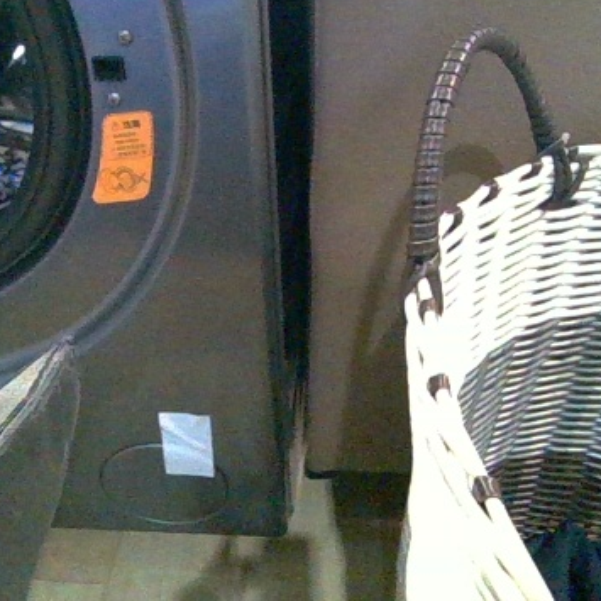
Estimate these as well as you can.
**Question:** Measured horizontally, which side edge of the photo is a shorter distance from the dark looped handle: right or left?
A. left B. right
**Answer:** B

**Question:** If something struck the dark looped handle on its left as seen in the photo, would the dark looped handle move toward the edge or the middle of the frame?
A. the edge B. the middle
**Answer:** A

